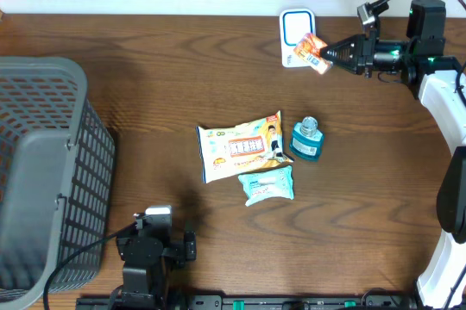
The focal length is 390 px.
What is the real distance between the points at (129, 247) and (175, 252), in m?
0.13
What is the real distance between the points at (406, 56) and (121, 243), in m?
0.62
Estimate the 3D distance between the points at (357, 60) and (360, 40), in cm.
3.9
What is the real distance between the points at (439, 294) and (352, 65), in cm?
42.6
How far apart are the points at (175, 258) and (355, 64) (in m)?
0.49
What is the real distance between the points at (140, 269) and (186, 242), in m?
0.18
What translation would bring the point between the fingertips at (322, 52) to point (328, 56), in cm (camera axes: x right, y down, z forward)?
1.1, 0.9, -0.9
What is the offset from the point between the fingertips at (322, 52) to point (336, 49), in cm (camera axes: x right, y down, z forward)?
2.5, -0.4, -1.1
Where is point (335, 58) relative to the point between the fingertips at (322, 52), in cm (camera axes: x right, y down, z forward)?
2.3, 1.4, -1.4
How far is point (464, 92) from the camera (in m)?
0.59
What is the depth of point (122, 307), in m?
0.61
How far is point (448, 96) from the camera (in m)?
0.59
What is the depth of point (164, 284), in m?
0.65
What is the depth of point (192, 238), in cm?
74.1
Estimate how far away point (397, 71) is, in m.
0.75
